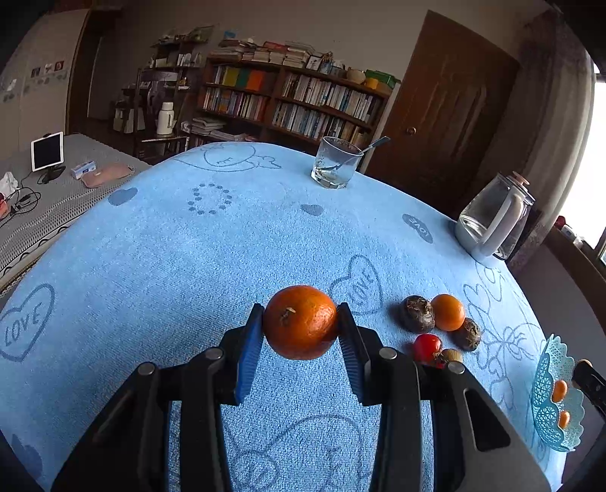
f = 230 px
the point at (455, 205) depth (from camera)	1.39 m.
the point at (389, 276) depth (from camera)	0.24 m.
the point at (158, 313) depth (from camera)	0.13 m.
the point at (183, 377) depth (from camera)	0.06 m.
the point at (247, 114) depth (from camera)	1.68 m.
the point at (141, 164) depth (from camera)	0.98 m.
